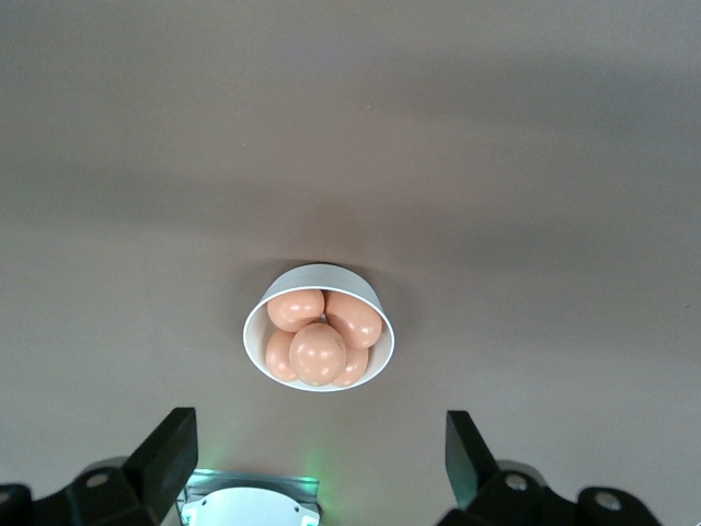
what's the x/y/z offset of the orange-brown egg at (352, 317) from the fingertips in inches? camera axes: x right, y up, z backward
(0.4, 0.8, -5.9)
